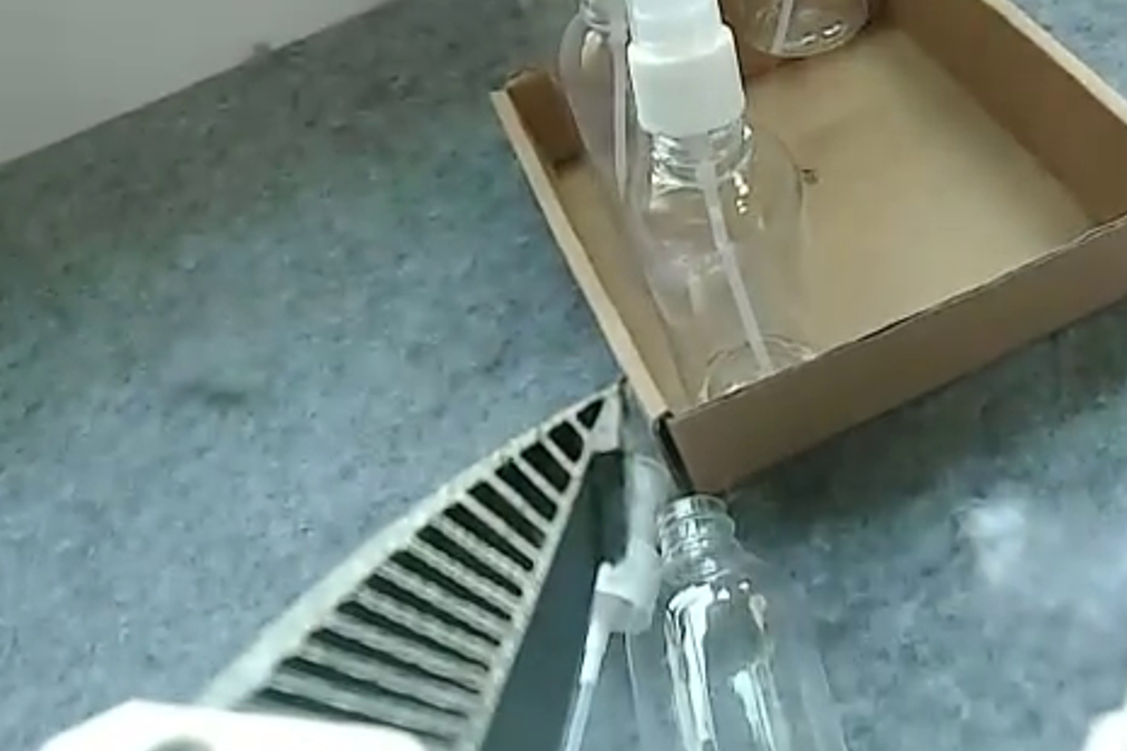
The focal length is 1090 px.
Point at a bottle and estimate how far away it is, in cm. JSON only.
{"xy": [738, 713], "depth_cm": 25.3}
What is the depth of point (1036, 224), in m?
0.323
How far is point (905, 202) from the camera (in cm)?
34.0
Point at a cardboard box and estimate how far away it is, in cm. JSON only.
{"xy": [990, 197], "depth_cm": 33.4}
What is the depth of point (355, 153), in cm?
42.2
